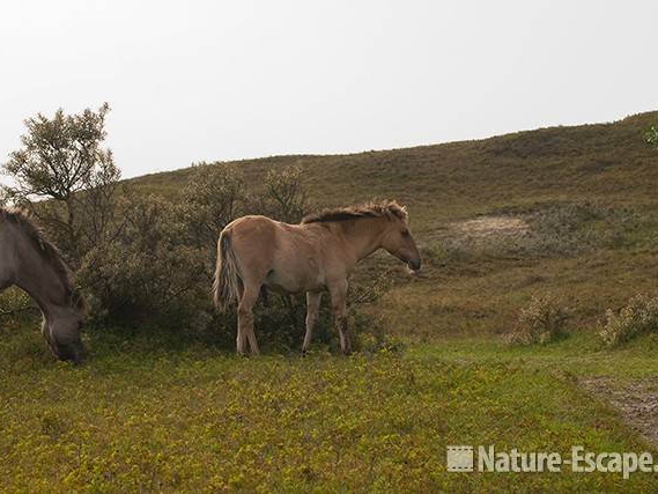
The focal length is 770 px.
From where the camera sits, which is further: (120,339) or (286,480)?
(120,339)

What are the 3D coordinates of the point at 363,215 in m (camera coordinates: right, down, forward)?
(0.73, -0.66, 16.32)

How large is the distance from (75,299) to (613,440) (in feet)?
32.3

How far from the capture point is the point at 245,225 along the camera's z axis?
14.6 meters

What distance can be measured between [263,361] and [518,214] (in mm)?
37106

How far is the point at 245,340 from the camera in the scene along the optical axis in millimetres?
14837

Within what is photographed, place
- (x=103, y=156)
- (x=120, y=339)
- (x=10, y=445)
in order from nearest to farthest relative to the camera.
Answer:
(x=10, y=445), (x=120, y=339), (x=103, y=156)

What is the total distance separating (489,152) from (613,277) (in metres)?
35.3

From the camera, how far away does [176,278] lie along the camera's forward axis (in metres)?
16.4

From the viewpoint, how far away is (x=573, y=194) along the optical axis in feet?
172

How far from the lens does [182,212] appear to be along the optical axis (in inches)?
717

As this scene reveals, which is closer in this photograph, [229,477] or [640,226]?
[229,477]

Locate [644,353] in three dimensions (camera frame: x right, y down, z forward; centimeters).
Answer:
(706, 238, 1718)

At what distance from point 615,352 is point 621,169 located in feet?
138

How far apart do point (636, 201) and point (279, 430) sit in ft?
146

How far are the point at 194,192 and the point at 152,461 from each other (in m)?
11.6

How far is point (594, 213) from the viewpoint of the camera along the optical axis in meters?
46.7

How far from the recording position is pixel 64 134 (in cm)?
1794

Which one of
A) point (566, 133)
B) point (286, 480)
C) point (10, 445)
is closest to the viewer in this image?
point (286, 480)

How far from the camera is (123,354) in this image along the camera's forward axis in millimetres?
14687

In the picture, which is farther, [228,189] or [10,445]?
[228,189]

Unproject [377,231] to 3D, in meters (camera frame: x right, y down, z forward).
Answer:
(1.04, -0.32, 16.48)

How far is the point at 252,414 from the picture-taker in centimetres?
947
